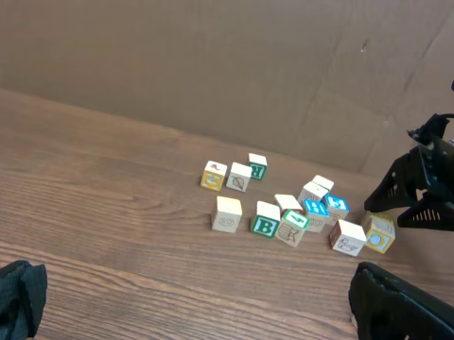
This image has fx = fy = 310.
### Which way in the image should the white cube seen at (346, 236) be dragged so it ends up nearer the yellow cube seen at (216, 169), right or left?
left

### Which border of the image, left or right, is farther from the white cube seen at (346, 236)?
left

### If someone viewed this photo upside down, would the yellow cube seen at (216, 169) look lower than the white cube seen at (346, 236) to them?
yes

